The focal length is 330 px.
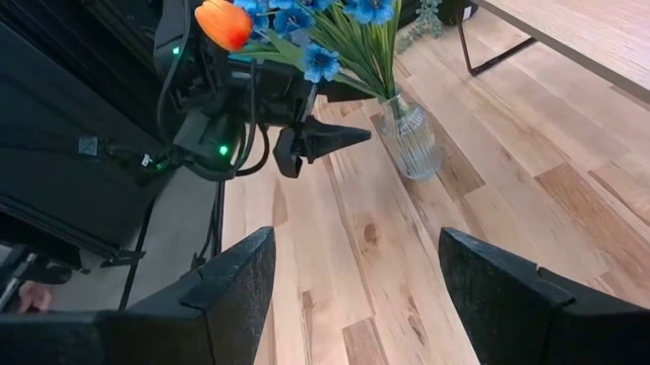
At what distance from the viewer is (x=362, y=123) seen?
1.877 ft

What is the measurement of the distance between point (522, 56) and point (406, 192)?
0.902 ft

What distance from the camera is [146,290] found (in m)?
1.919

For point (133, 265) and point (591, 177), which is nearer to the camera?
point (591, 177)

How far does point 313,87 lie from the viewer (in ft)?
1.335

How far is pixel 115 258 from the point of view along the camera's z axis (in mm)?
2250

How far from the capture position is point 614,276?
0.281m

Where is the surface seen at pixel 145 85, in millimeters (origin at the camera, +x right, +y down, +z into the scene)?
(-1467, -765, 2581)

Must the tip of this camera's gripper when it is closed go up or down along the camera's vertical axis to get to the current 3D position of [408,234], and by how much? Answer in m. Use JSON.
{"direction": "down", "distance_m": 0.045}

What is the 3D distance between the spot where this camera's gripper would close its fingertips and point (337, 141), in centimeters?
27.7

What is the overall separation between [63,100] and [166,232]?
3.428 feet

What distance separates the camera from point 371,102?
59.5 centimetres

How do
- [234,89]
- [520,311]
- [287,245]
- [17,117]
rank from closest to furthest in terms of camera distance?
[520,311] → [234,89] → [287,245] → [17,117]

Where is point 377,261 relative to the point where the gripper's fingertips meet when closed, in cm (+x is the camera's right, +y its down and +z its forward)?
(4.5, 7.7, 29.0)

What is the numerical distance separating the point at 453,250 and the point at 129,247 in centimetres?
268.0

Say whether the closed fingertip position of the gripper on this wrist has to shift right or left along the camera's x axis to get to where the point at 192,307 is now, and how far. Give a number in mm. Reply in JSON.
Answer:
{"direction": "left", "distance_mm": 35}

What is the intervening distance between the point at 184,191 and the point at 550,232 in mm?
2467

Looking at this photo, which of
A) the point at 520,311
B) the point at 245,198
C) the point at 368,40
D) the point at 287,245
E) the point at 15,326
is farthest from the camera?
the point at 245,198

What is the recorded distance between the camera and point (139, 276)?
2.045 m

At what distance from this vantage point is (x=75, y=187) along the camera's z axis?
2073mm

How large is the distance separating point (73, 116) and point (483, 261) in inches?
105.57

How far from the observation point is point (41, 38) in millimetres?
2026

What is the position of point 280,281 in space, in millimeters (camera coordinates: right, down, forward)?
(-69, 136, 451)

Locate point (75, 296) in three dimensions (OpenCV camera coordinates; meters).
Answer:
(-1.783, 0.798, 2.269)

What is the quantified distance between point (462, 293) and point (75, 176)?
2.594m

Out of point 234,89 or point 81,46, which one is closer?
point 234,89

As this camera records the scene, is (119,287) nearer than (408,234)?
No
